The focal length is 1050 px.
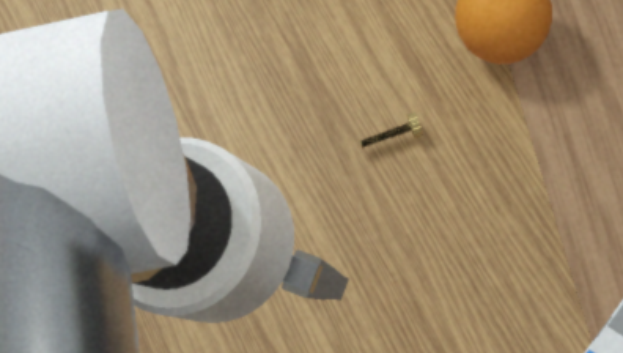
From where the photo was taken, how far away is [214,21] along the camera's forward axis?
2.935ft

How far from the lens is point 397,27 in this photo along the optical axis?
2.807 ft

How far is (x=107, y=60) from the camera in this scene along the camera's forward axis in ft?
1.010

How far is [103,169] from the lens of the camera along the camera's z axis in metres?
0.296
